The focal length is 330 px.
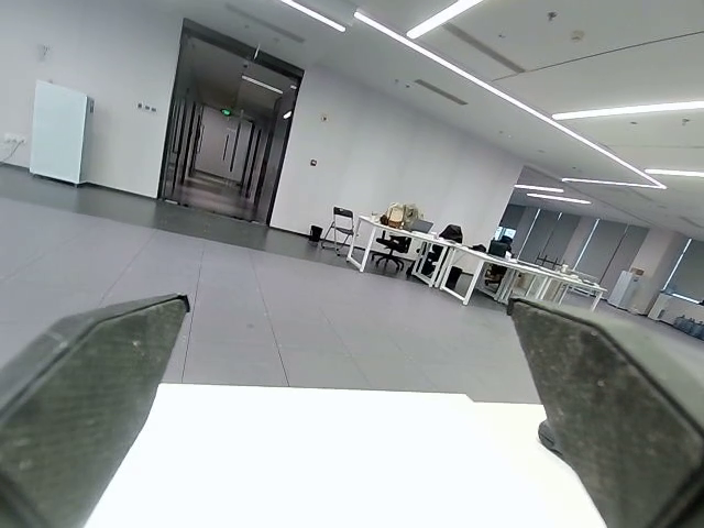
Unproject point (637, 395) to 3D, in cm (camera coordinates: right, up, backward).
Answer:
(5.4, -2.1, -6.2)

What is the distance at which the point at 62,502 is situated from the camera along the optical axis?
6.4cm

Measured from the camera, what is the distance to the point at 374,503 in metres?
0.340

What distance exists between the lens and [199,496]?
29.6 cm

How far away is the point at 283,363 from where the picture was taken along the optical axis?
1.653 m

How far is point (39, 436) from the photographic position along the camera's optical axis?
0.059 m

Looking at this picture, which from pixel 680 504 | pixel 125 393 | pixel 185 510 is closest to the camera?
pixel 680 504

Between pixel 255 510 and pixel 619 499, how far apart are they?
313mm

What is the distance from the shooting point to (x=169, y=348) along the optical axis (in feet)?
0.314

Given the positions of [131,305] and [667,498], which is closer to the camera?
[667,498]

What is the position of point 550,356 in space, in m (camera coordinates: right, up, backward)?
(0.049, -0.018, -0.082)

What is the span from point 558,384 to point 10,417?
0.109 metres

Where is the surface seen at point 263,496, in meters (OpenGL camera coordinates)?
(-0.081, -0.200, -0.313)

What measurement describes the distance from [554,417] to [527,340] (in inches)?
0.77

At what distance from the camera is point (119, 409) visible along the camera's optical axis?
0.076m

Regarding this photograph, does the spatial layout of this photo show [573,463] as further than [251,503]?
No

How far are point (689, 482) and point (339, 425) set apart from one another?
1.341 feet

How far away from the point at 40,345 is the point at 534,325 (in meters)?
0.110

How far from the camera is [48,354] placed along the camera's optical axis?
0.063 meters

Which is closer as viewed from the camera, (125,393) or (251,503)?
(125,393)

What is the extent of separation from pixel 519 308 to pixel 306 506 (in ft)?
1.031

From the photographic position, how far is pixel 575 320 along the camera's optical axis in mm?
73

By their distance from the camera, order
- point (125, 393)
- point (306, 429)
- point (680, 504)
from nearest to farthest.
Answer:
point (680, 504), point (125, 393), point (306, 429)
